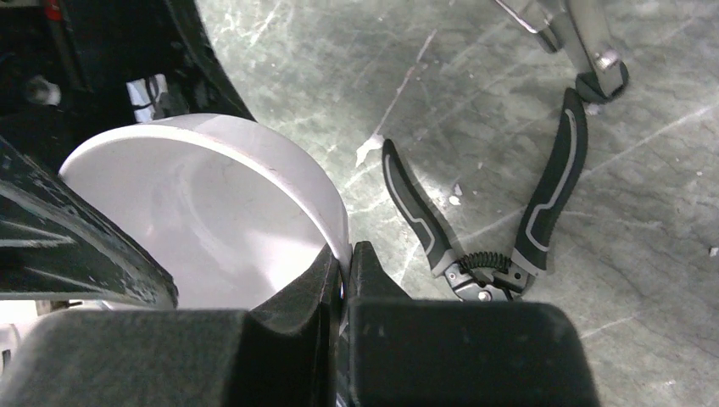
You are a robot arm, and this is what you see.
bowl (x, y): <203, 230>
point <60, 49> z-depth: 6.0 inches
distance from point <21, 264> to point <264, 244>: 3.4 inches
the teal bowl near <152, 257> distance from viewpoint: not found
